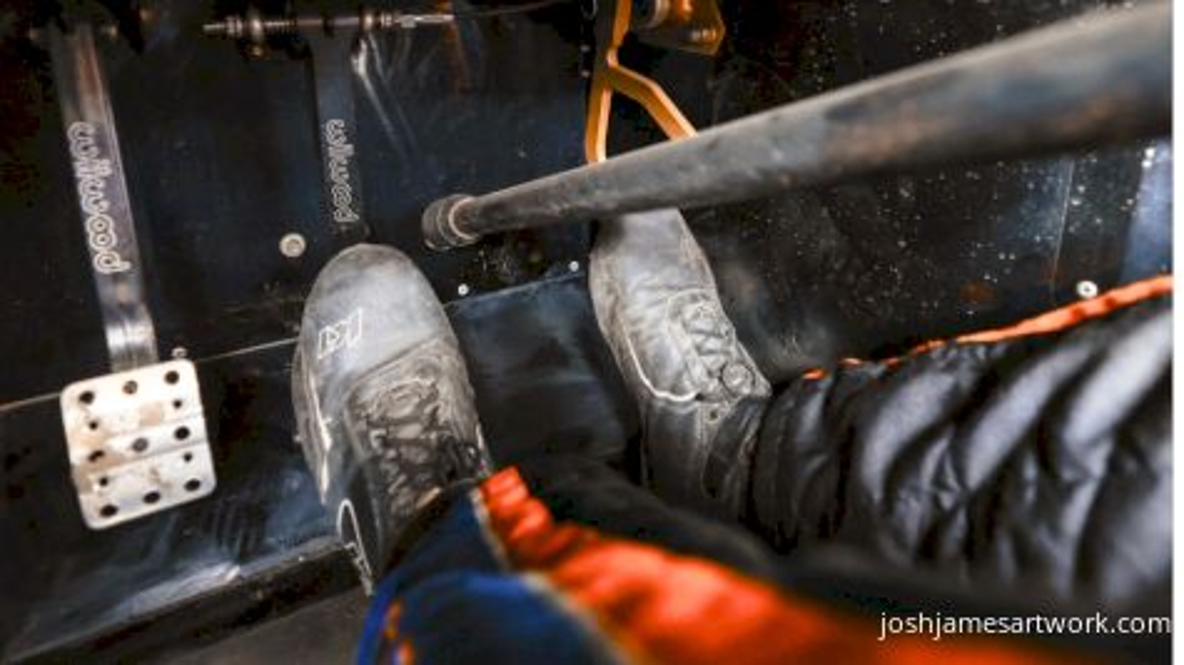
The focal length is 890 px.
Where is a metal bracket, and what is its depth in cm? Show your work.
Location: (140, 392)
Edge pixels: (76, 28), (150, 511)
Size in the image = sqrt((150 - 76)^2 + (511 - 28)^2) = 489 px
Actual size: about 25.0 cm
Distance from the camera = focal length * actual size / size in the image = 890 * 25.0 / 489 = 45.5 cm
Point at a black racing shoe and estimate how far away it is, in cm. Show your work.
Location: (382, 402)
Edge pixels: (370, 245), (372, 586)
Size in the image = sqrt((372 - 370)^2 + (586 - 245)^2) = 341 px
Actual size: about 17.8 cm
Distance from the camera = focal length * actual size / size in the image = 890 * 17.8 / 341 = 46.5 cm
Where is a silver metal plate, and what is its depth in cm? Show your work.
Location: (138, 442)
Edge pixels: (108, 526), (168, 362)
Size in the image = sqrt((168 - 108)^2 + (526 - 362)^2) = 175 px
Actual size: about 9.1 cm
Distance from the camera = focal length * actual size / size in the image = 890 * 9.1 / 175 = 46.3 cm
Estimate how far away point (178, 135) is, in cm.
45.3
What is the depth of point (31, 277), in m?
0.437
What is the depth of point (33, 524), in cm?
45.6
